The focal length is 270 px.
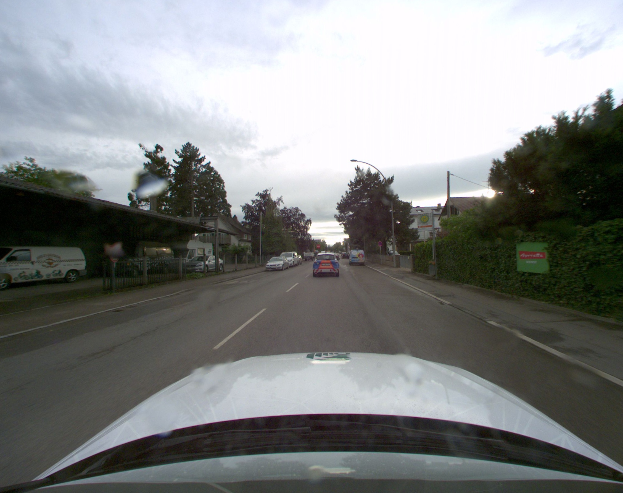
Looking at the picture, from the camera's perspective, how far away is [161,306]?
9.15m

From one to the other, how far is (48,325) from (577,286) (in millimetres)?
12659

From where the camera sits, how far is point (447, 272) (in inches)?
491

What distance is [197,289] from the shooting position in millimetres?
13829

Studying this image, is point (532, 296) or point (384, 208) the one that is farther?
point (384, 208)

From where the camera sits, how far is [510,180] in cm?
772

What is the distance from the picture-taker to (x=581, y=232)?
5.43 meters

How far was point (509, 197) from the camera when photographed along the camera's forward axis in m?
7.69

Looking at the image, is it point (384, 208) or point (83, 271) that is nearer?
point (83, 271)

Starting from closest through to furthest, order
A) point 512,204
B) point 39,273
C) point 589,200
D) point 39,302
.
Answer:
point 589,200 → point 512,204 → point 39,302 → point 39,273

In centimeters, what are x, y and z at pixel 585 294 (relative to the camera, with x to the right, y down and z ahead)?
(587, 101, 542)

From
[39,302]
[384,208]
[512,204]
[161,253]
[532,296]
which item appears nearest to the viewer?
[532,296]

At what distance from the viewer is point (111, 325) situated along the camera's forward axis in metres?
6.67

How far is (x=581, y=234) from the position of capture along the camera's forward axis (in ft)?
17.9

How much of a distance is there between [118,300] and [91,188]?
145 ft

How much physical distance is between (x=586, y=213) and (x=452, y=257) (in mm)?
6171

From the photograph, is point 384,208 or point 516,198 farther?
point 384,208

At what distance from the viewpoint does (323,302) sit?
808 cm

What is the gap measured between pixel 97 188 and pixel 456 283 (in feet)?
180

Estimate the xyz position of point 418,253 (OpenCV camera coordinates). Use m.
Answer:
(6.93, 0.45, 16.96)

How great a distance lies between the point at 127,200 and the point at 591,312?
5673 cm

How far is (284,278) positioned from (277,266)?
997 centimetres

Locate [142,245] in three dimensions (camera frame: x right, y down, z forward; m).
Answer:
(-11.80, -0.05, 19.46)
